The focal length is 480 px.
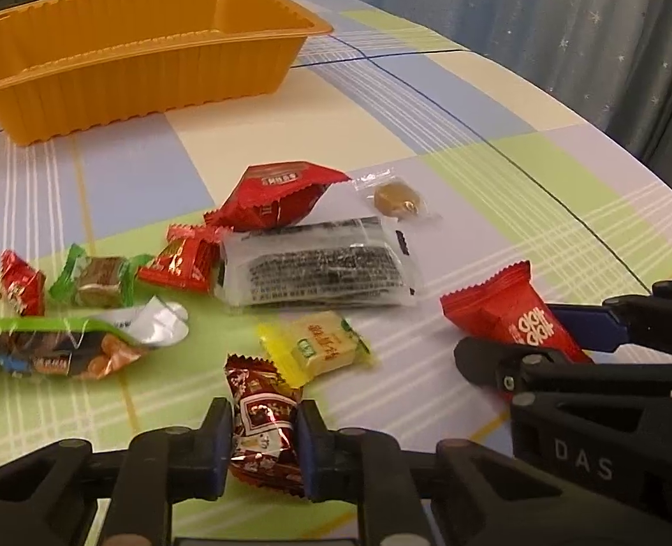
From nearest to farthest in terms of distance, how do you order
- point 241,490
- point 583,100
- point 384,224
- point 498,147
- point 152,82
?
1. point 241,490
2. point 384,224
3. point 152,82
4. point 498,147
5. point 583,100

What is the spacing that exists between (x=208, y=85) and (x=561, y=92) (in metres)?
1.048

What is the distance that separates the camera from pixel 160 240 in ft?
0.764

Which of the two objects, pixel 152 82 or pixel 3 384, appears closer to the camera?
pixel 3 384

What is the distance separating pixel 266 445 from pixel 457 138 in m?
0.290

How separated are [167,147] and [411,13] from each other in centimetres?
78.6

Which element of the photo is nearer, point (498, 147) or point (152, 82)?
point (152, 82)

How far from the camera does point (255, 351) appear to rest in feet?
0.631

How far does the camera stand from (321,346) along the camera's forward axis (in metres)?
0.182

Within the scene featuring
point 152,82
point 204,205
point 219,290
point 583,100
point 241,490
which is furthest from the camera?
point 583,100

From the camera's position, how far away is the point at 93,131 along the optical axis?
303 millimetres

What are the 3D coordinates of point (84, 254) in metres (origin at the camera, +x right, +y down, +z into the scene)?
(-0.116, -0.010, 0.201)

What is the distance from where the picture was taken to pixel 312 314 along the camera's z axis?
0.627 ft

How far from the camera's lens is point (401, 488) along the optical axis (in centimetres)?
7.7

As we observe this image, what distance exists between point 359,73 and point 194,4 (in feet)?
0.618

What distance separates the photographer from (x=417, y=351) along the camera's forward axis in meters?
0.204

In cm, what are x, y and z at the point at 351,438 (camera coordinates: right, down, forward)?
(0.4, 3.7, 10.2)

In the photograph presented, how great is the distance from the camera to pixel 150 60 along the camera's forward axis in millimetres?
279

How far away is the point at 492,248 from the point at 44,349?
0.229m

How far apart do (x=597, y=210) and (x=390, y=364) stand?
22.2 centimetres

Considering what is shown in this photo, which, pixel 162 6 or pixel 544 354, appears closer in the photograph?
pixel 544 354

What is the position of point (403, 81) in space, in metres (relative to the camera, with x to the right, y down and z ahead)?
(0.067, -0.179, 0.422)

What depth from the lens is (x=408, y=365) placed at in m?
0.198
